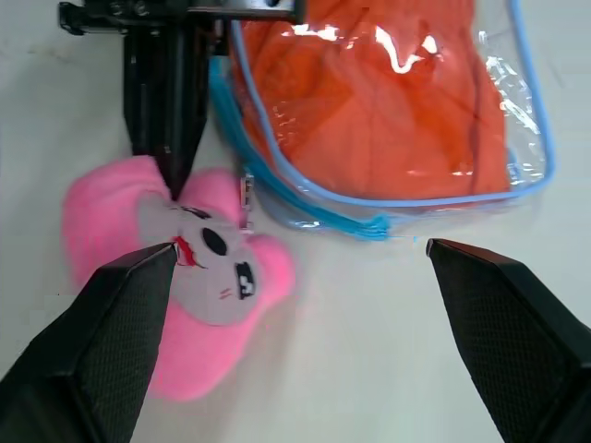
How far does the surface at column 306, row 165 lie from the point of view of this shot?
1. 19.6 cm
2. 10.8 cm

1

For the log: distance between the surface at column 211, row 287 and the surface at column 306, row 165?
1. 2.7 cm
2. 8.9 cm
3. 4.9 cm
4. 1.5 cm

2

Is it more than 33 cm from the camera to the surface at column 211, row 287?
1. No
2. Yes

1

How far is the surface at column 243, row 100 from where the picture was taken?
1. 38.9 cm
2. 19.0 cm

2

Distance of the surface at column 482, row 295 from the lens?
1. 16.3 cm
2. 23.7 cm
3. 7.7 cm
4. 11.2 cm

3

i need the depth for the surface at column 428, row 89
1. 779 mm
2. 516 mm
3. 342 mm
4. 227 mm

4

